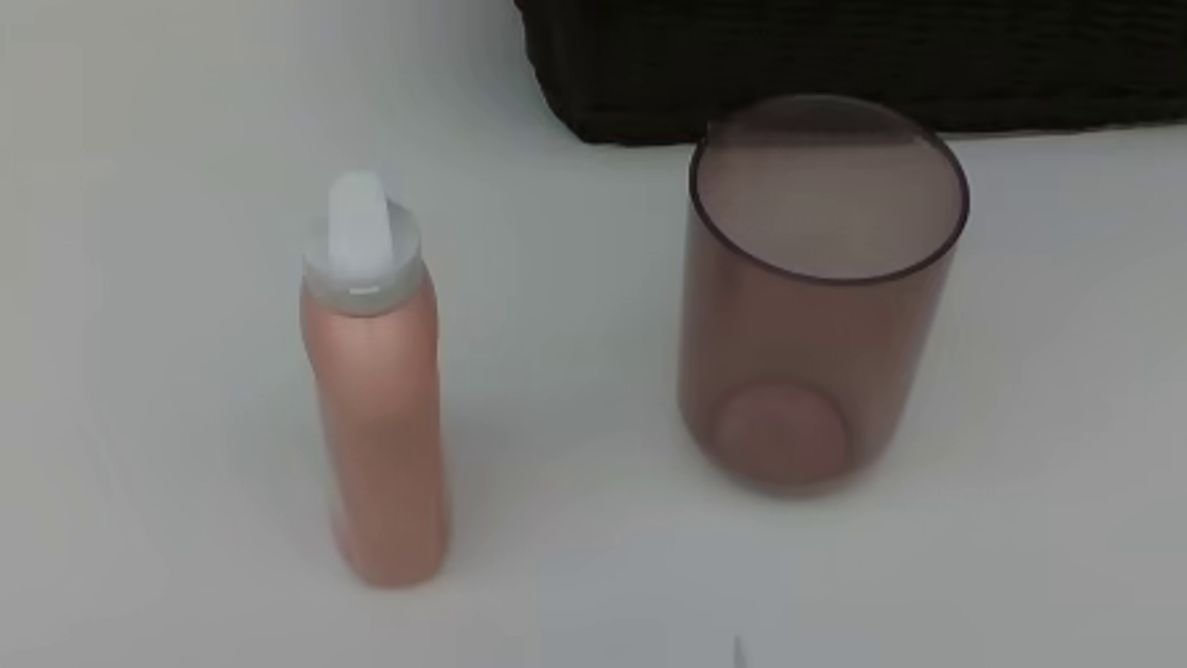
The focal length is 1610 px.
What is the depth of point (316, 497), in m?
0.46
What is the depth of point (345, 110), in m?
0.57
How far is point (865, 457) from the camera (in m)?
0.45
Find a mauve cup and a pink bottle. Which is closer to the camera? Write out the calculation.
Mauve cup: pixel (833, 208), depth ~ 43.9 cm
Pink bottle: pixel (366, 300), depth ~ 37.2 cm
Depths: 37.2 < 43.9
Closer to the camera: pink bottle
